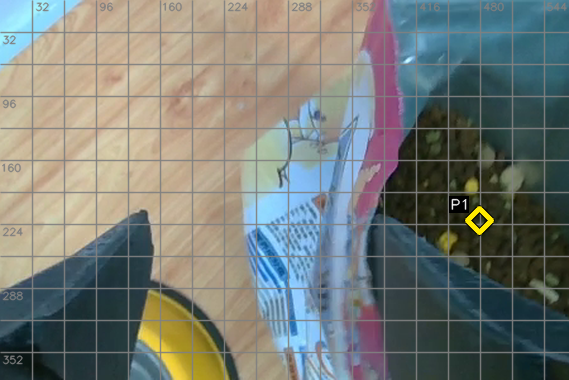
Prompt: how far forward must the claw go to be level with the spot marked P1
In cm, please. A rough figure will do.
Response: about 10 centimeters

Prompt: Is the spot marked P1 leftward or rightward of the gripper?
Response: right

